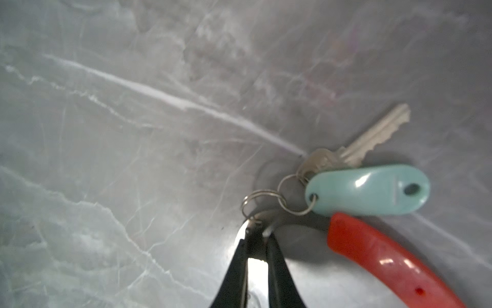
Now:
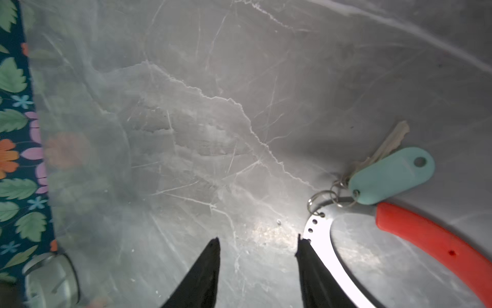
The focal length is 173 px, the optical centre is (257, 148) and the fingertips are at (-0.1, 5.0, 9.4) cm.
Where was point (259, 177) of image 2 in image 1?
[152, 288]
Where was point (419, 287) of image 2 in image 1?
out of view
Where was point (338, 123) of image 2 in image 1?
[209, 225]
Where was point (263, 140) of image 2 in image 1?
[144, 248]
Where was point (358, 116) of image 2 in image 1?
[224, 216]
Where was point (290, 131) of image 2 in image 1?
[166, 237]
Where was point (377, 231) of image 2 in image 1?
out of view
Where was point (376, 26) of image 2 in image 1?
[213, 121]
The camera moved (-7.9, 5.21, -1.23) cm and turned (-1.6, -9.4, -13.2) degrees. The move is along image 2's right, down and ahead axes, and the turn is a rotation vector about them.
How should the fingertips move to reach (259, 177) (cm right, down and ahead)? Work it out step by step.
Match in image 1: (152, 288)
Lens distortion: small
Corrected for the turn = (152, 288) rotated by (1.6, 9.4, 13.2) degrees = (164, 247)
Disparity in x = 164 − 259 = -95 px
Pixels from centre = 164 − 257 = -93 px
Depth = (focal length × move right − pixels from centre × move ahead) ÷ disparity = (173 × (-7.9) − (-93) × (-1.23)) ÷ (-95) = (-1366.7 − 114.39) ÷ (-95) = -1481.09 ÷ (-95) = 15.6 cm
Right of the camera ≈ 0.2 cm
Down from the camera ≈ 2.4 cm
From the fingertips = (right, down, depth) − fingertips = (0.2, 2.4, 15.6) − (-0.1, 5.0, 9.4) = (0.3, -2.6, 6.2) cm
If I closed now, would that point be between the fingertips? no
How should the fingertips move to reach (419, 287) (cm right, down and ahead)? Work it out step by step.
Match in image 1: out of view, so can't triangulate
Estimated depth ≈ 11.2 cm
Right of the camera ≈ 10.5 cm
Down from the camera ≈ 8.5 cm
From the fingertips = (right, down, depth) − fingertips = (10.5, 8.5, 11.2) − (-0.1, 5.0, 9.4) = (10.6, 3.5, 1.8) cm
If I closed now, would that point be between the fingertips? no
